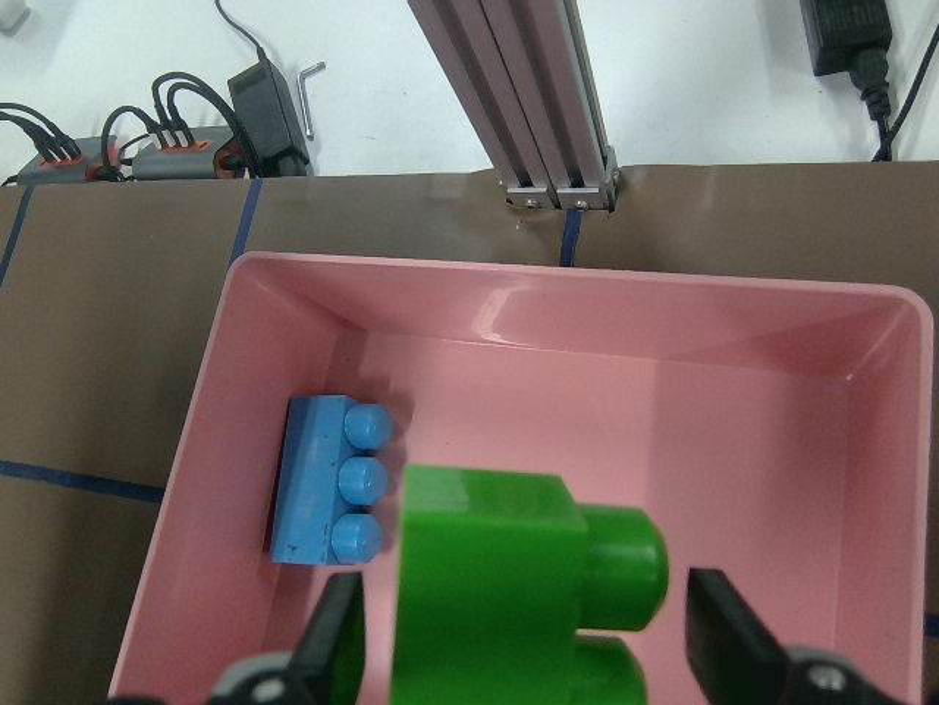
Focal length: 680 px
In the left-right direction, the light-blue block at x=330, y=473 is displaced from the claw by 9.3 centimeters left.
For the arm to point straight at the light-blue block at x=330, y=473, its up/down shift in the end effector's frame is 3.6 centimeters down.
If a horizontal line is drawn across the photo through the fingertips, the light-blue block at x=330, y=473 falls above it.
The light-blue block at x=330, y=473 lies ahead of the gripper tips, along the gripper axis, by 22.3 centimeters.
